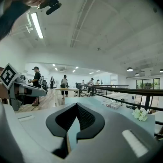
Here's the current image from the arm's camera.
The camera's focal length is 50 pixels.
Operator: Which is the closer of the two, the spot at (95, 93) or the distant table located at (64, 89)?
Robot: The spot at (95, 93)
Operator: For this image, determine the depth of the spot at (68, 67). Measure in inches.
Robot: 189.7 inches
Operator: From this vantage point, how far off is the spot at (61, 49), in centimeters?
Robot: 232.9 centimeters
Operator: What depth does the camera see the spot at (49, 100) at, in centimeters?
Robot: 228.3 centimeters
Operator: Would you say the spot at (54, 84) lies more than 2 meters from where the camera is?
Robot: Yes
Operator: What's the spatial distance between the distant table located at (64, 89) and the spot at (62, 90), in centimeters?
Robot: 11.4 centimeters
